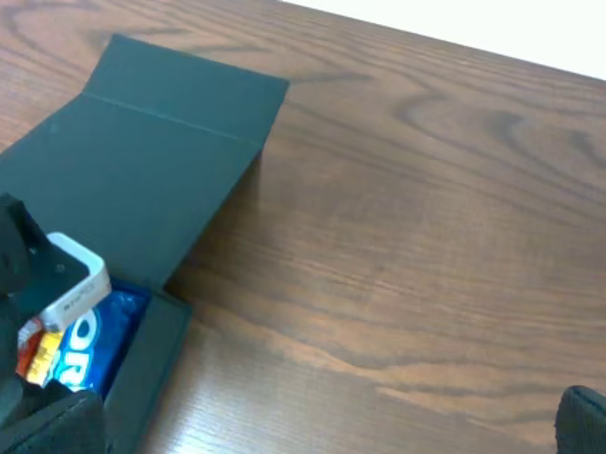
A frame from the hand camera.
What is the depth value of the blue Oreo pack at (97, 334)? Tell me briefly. 324 mm from the camera.
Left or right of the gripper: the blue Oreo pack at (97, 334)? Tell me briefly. Left for the blue Oreo pack at (97, 334).
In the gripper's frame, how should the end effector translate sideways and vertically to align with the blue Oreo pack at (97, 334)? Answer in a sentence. It's 160 mm left and 115 mm down.
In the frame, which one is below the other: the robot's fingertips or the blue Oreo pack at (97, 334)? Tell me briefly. In the frame, the robot's fingertips are below the blue Oreo pack at (97, 334).
